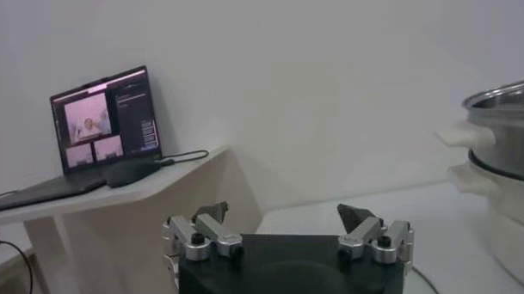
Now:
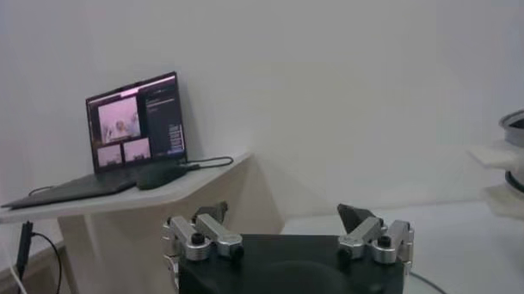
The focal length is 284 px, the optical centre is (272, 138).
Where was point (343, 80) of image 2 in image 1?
[316, 69]
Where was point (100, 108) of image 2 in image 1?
[66, 106]
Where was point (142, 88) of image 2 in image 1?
[111, 84]
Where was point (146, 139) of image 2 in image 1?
[118, 137]
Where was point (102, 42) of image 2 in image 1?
[65, 36]
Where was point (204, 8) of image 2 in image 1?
out of view
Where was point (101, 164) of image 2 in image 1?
[70, 164]
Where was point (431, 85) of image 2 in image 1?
[400, 72]
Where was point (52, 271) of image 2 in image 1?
[22, 279]
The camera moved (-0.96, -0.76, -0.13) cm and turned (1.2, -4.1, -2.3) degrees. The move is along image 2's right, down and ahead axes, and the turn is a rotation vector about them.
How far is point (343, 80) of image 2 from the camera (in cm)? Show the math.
Same point in image 1: (316, 69)
Lens distortion: small
Without the rotation = (316, 69) rotated by (-1.2, 4.1, 2.3) degrees = (339, 77)
Parallax in x = 339 − 343 = -4 px, too small to triangulate
Depth by eye ≈ 67.5 cm
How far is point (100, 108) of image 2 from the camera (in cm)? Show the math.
Same point in image 1: (66, 106)
Lens distortion: small
Without the rotation = (66, 106) rotated by (-1.2, 4.1, 2.3) degrees = (97, 106)
Parallax in x = 97 − 100 = -3 px, too small to triangulate
Depth by eye ≈ 87.8 cm
